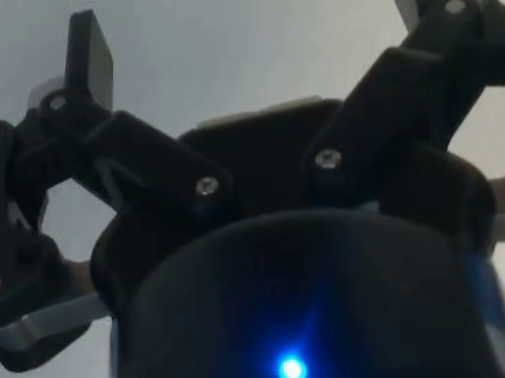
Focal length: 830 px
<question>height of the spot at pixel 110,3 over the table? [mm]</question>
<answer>0</answer>
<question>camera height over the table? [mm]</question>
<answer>317</answer>
